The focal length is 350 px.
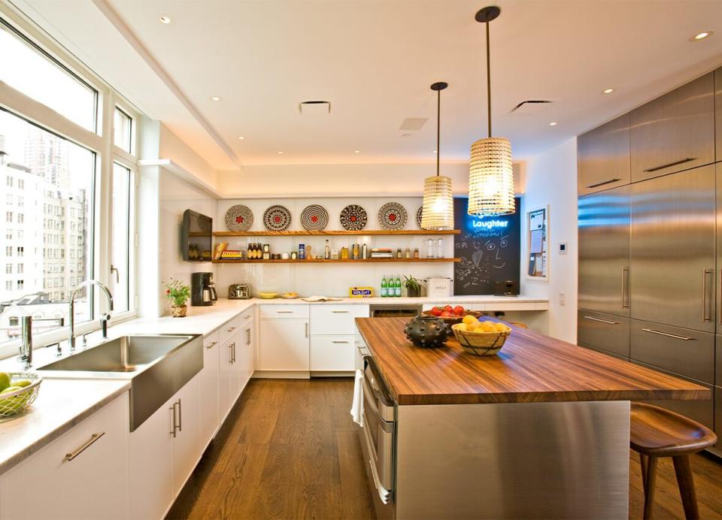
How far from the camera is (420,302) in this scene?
4281 millimetres

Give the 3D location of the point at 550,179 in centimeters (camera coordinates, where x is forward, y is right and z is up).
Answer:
(433, 232, 98)

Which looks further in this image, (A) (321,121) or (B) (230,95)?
(A) (321,121)

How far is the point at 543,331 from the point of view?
4434 mm

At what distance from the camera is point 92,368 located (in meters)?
1.96

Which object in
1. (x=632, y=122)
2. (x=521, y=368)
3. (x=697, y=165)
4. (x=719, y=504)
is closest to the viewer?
(x=521, y=368)

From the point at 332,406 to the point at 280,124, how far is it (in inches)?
110

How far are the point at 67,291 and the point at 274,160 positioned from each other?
295 centimetres

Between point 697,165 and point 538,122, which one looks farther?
point 538,122

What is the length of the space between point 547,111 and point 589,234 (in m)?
1.35

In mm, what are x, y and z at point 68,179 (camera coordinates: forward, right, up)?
(2299, -1906, 522)

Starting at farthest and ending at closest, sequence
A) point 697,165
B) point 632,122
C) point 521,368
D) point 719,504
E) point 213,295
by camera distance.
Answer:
point 213,295 > point 632,122 > point 697,165 > point 719,504 > point 521,368

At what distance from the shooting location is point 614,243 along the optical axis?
10.8 ft

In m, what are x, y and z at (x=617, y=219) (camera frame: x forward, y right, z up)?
(3.28, 2.38, 0.37)

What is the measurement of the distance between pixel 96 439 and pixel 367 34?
236cm

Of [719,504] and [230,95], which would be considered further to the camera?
[230,95]

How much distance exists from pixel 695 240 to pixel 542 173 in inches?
84.8

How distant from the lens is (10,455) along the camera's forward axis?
91 centimetres

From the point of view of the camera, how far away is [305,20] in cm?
197

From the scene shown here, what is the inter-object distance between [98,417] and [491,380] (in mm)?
1526

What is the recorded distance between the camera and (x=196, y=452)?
7.30ft

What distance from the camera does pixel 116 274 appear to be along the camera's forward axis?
9.24ft

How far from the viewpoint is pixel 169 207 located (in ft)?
10.9
